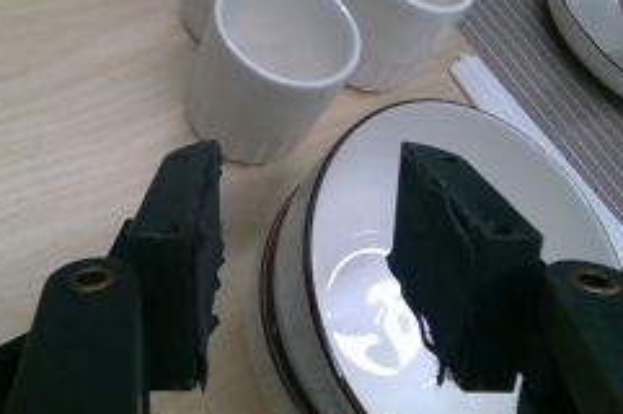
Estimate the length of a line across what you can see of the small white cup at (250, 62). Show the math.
Physical size: about 5.6 cm
Opposite edges: (203, 47), (338, 92)
Size in the image = sqrt((338 - 203)^2 + (92 - 47)^2) = 142 px
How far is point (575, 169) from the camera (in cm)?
33.7
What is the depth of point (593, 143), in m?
0.35
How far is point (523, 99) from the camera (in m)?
0.36
